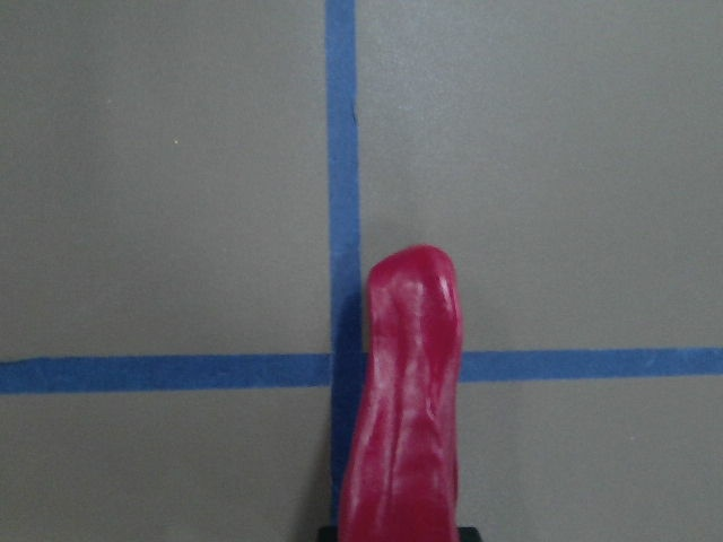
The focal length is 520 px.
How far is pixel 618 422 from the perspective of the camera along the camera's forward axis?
0.18 m

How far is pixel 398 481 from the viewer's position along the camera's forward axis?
13.2cm

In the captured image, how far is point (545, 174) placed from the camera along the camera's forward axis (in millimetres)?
182

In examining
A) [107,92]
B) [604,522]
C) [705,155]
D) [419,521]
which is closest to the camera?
[419,521]

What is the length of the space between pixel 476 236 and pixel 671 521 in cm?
12.0

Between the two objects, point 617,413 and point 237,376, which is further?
point 617,413

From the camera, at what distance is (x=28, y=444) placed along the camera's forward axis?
140 millimetres

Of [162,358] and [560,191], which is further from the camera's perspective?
[560,191]

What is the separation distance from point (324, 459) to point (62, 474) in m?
0.07

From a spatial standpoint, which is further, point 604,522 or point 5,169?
point 604,522

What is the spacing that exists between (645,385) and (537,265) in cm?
5.8

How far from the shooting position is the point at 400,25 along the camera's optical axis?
175 mm

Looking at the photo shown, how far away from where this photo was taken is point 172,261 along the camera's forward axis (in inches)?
6.01

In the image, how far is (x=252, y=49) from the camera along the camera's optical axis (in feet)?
0.54

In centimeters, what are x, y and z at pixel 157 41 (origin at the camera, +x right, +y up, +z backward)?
(-6.1, 7.0, -15.8)

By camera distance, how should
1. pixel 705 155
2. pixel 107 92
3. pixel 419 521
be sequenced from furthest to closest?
pixel 705 155 > pixel 107 92 > pixel 419 521

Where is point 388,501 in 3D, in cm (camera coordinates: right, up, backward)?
(0.7, -5.7, -13.1)

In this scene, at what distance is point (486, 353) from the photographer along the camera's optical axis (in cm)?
17.1

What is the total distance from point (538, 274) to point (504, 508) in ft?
0.25

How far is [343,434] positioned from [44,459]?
0.08m

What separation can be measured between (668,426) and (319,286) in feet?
0.43

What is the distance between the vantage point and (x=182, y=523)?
14.6 centimetres

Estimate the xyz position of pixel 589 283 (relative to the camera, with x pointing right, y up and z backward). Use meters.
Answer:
(0.079, -0.004, -0.182)
